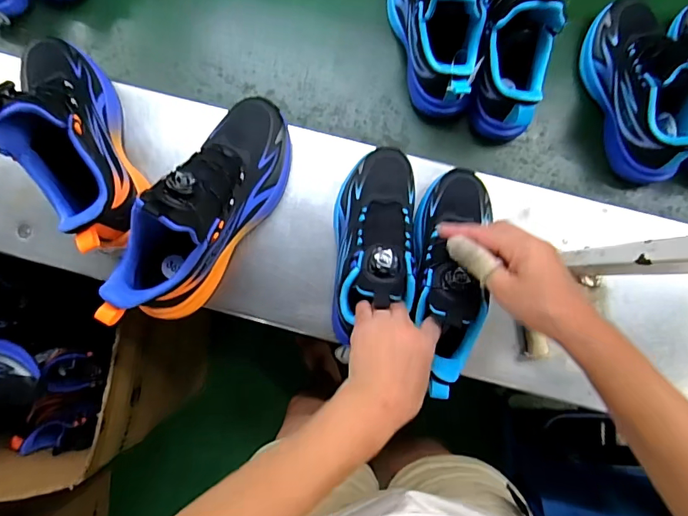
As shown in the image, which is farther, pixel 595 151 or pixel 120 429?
pixel 120 429

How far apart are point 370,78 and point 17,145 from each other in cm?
39.3

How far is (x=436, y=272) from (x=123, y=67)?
18.81 inches

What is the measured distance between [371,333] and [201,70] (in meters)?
0.41

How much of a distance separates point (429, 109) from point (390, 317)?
281 mm

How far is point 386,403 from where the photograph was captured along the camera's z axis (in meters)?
0.36

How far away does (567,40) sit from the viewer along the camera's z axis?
575mm

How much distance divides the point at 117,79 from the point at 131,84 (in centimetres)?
1.8

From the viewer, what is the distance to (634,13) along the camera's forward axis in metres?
0.52

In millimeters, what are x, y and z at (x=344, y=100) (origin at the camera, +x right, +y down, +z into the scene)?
(0, -205, 564)

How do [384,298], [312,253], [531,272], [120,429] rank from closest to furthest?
[531,272] < [384,298] < [312,253] < [120,429]

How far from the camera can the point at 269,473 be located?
0.32 m

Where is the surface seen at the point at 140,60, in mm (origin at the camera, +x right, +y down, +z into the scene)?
(-268, -261, 570)

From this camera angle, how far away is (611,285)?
0.53 metres

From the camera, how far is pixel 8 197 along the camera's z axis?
0.53 metres

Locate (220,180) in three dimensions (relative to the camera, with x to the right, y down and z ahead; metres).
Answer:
(-0.123, -0.077, 0.438)

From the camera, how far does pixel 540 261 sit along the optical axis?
34.9cm

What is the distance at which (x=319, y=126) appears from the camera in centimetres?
56.2

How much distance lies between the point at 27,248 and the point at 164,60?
289 millimetres

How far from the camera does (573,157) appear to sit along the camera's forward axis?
0.57 metres

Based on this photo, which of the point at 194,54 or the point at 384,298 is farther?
the point at 194,54

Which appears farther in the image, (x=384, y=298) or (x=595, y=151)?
(x=595, y=151)

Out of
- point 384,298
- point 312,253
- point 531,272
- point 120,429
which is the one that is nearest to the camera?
point 531,272
